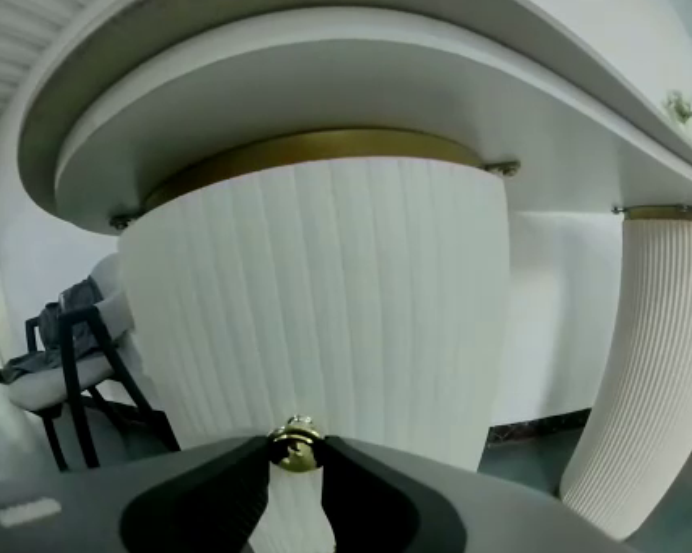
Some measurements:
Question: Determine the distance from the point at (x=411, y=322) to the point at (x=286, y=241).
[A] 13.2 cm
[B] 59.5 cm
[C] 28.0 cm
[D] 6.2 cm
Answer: D

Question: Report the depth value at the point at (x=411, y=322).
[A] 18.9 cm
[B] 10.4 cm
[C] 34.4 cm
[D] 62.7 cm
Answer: B

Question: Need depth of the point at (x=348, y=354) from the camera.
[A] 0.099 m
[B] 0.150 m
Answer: A

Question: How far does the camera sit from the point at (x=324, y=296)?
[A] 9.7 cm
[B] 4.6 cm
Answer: A

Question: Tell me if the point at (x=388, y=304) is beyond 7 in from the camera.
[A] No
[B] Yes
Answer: A

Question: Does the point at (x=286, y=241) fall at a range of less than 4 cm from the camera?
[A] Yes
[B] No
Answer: B

